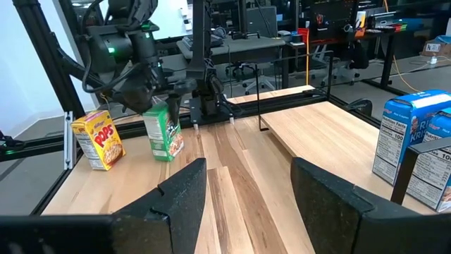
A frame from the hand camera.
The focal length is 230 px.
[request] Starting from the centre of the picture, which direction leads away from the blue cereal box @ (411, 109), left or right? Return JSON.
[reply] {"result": "left"}
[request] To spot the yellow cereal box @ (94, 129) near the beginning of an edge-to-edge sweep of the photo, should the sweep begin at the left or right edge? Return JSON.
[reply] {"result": "left"}
